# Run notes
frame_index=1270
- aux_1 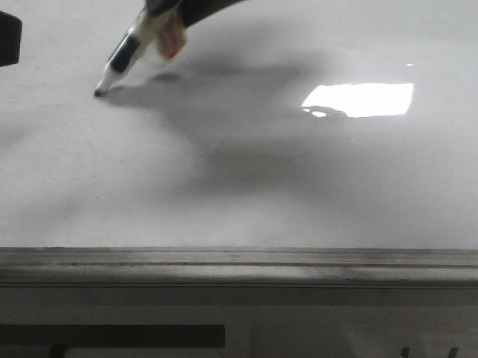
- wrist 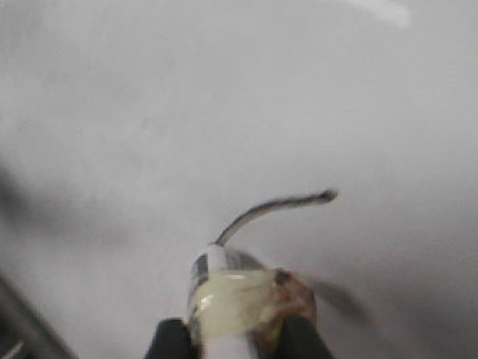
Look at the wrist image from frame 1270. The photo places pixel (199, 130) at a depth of 19.3 cm.
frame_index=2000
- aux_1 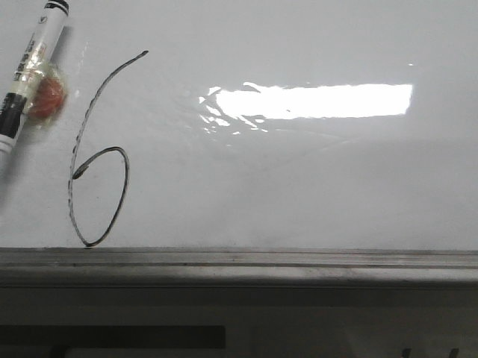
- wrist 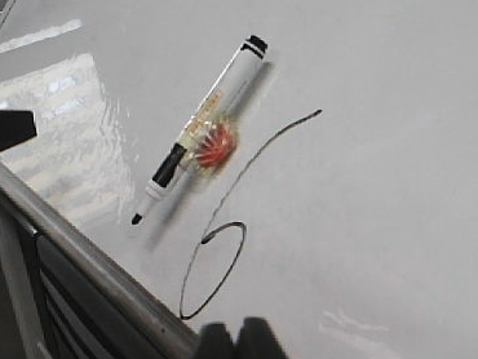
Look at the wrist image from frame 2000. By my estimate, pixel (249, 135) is 39.1 cm from the camera.
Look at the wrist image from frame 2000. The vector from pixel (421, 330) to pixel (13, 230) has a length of 78.3 cm.
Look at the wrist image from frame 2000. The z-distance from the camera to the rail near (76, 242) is 48.5 cm.
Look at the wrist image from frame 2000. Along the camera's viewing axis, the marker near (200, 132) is 39.3 cm out.
